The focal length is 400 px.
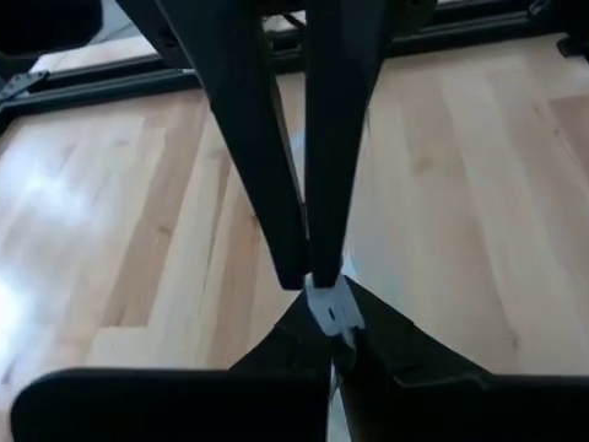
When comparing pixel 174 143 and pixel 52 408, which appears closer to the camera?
pixel 52 408

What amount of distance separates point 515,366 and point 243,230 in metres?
0.23

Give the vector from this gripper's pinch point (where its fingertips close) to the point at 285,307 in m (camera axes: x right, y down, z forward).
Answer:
(-0.016, 0.047, 0.196)

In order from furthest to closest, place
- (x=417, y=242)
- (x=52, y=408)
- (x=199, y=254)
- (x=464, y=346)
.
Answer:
(x=199, y=254)
(x=417, y=242)
(x=464, y=346)
(x=52, y=408)

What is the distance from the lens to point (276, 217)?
77 mm

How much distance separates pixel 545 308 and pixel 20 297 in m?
0.44

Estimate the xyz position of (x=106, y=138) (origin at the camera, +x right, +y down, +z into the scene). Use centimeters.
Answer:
(-24.0, -10.5, 50.1)

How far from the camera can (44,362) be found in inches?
12.48

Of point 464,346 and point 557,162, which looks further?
point 557,162

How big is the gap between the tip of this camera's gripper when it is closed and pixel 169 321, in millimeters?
244

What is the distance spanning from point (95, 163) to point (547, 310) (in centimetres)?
47.6

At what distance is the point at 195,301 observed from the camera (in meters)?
0.33

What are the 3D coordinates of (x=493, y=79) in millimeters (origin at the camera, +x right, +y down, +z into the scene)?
(210, -149, 419)

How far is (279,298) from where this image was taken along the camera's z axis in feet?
1.02

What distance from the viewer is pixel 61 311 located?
0.35m

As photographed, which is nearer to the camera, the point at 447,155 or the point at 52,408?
the point at 52,408

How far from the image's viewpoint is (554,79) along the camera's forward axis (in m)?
0.40

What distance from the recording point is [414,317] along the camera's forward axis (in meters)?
0.28

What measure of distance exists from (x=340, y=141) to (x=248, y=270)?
27.0 cm

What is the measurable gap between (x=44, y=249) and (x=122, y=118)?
208 millimetres

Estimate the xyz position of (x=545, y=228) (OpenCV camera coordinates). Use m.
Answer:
(0.191, 0.006, 0.303)

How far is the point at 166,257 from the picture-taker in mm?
360

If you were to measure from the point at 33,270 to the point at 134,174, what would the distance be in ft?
0.46

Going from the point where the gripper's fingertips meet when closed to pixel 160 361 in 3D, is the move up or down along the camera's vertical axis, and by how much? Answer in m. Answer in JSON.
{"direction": "down", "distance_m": 0.087}

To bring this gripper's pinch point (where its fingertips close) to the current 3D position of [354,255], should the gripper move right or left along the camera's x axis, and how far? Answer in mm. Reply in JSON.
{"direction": "right", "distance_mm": 39}

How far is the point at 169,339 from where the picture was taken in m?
0.31

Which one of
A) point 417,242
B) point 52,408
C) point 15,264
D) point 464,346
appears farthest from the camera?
point 15,264
